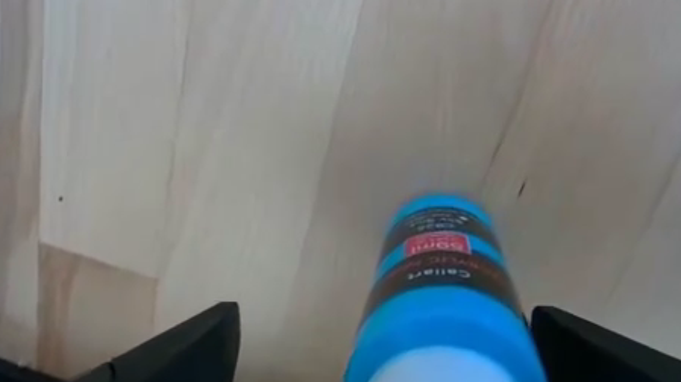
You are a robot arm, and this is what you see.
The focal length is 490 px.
Prompt: Give me the depth of the blue paint bottle seen at <445, 326>. Give it in millimetres. Digits only.
Response: 76

Prompt: lateral delta fingertips to the blue paint bottle seen at <445, 326>
Give it in millimetres. Digits only. Use signs: + is right.
Response: 7

